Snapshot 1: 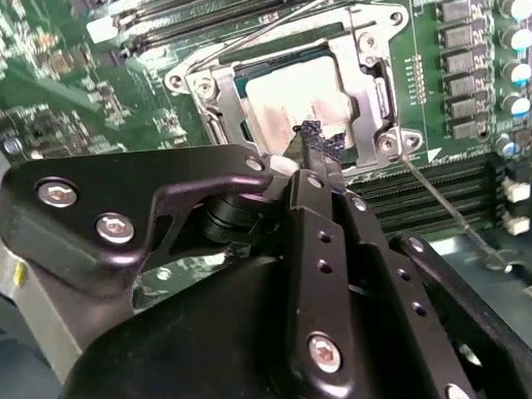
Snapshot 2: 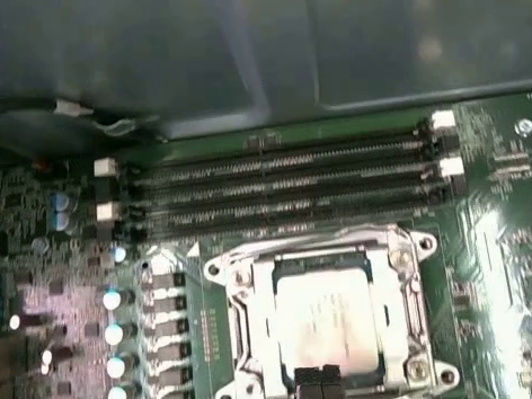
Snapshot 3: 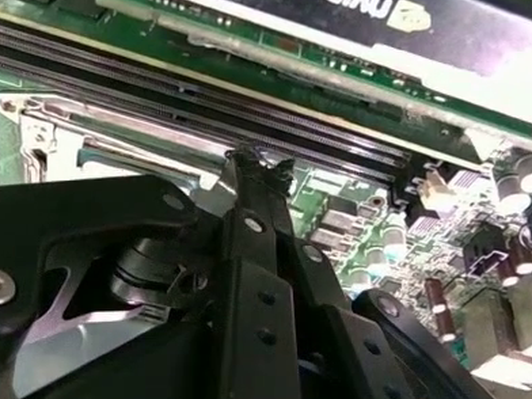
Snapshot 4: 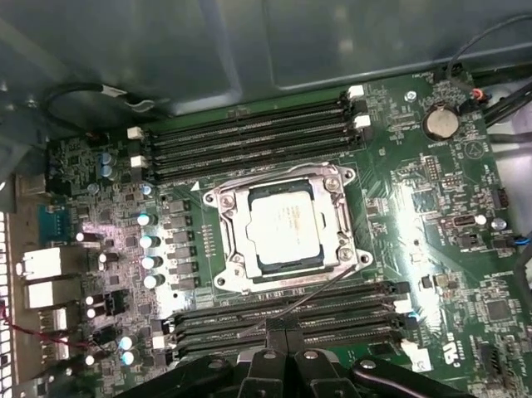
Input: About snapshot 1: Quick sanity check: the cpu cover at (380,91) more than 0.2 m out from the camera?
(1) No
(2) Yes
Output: (1) No
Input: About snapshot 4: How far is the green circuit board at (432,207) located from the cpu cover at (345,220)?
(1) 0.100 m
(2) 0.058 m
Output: (2) 0.058 m
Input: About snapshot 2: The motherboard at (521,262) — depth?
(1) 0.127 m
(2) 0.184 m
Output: (2) 0.184 m
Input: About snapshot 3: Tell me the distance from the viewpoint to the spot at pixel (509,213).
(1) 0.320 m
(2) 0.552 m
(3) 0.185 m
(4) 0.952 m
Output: (3) 0.185 m
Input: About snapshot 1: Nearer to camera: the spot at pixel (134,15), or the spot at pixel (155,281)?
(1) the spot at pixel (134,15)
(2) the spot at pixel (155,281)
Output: (1) the spot at pixel (134,15)
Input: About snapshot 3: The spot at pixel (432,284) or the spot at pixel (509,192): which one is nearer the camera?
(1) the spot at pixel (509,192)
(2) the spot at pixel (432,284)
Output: (1) the spot at pixel (509,192)
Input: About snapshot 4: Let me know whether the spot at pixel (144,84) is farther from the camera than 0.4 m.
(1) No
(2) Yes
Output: (1) No
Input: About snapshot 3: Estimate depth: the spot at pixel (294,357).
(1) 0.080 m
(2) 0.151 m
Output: (1) 0.080 m
